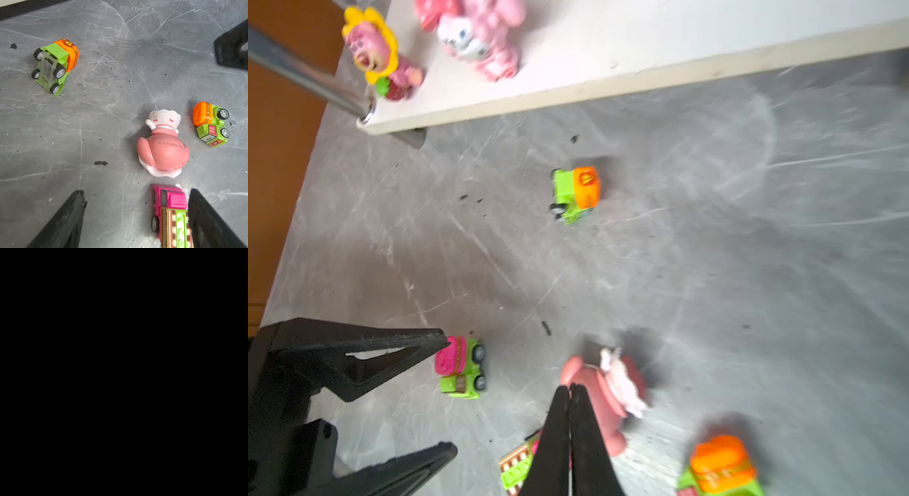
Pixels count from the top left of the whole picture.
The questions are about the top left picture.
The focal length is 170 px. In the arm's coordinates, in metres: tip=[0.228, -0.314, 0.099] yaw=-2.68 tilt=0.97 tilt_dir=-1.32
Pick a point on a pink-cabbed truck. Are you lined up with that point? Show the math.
Pink-cabbed truck: at (172, 218)
Spot straight below the gripper: (108, 198)
Error right in the picture ≈ 0.050 m
Error up in the picture ≈ -0.015 m
Picture right, in the arm's axes = (cos(yaw), sin(yaw)) = (cos(-2.68), sin(-2.68)) = (-0.895, -0.445)
Picture up, in the arm's axes = (-sin(yaw), cos(yaw)) = (0.445, -0.895)
Move = error right × picture right + error up × picture up = 0.050 × (-0.895, -0.445) + (-0.015) × (0.445, -0.895) = (-0.051, -0.009) m
Goal = tip + move = (0.228, -0.314) + (-0.051, -0.009) = (0.177, -0.323) m
Length of the move = √((-0.051)² + (-0.009)²) = 0.052 m
Lined up (within 0.02 m)? 0.052 ≥ 0.02, so no
